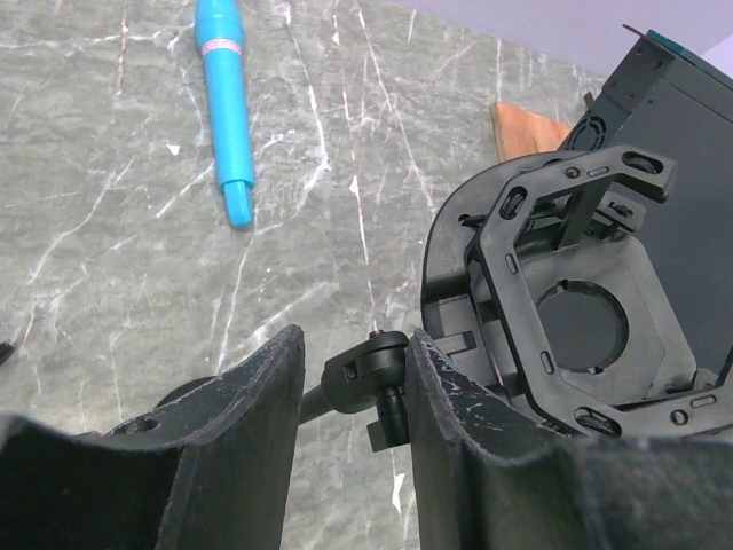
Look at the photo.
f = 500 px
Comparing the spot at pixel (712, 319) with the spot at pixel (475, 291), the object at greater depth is the spot at pixel (712, 319).
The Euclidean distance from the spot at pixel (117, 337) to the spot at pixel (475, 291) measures 313 millimetres.
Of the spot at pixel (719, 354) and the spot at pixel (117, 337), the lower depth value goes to the spot at pixel (117, 337).
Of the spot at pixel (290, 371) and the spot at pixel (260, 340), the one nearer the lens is the spot at pixel (290, 371).
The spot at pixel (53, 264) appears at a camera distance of 368 millimetres.
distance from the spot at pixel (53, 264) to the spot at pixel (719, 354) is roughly 661 millimetres
